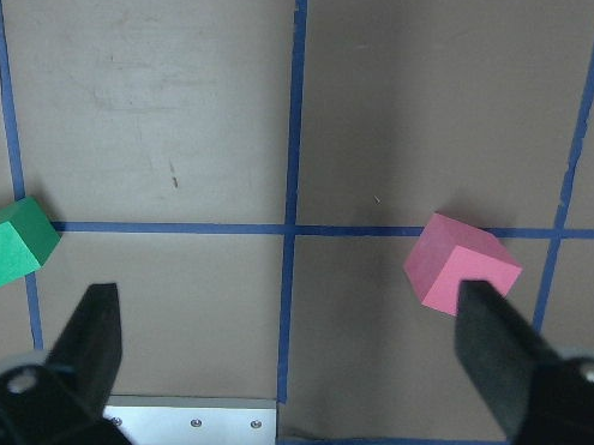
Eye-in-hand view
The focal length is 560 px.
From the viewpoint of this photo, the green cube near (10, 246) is 45.0 centimetres away.
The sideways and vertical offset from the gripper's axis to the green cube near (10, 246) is 20.8 centimetres left and 9.3 centimetres down.
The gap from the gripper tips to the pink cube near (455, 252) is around 32.3 centimetres.
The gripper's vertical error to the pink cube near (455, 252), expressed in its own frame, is 9.5 centimetres down.
